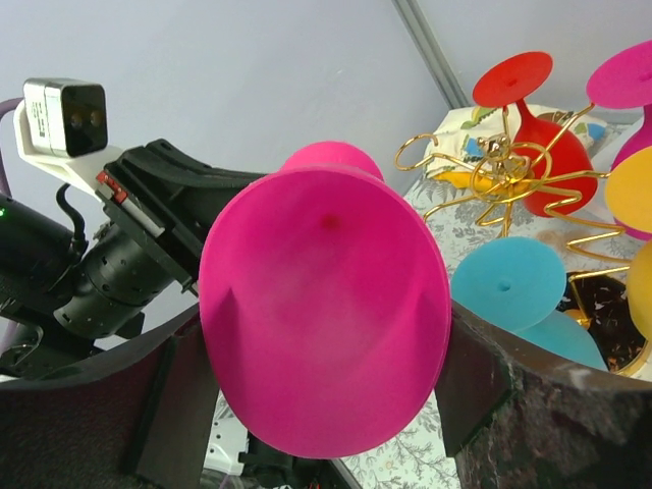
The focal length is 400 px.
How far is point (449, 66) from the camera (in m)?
0.86
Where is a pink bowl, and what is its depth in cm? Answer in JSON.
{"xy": [324, 292], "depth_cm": 14.8}
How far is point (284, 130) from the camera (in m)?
0.75
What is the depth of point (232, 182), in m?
0.25
